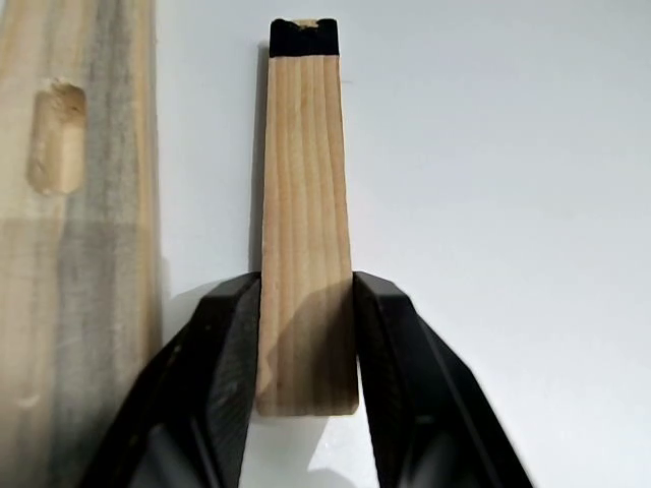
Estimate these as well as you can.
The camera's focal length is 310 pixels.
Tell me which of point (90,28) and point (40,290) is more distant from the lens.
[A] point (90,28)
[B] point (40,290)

A

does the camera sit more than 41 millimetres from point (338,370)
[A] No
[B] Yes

B

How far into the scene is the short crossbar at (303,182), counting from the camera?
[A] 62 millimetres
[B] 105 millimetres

B

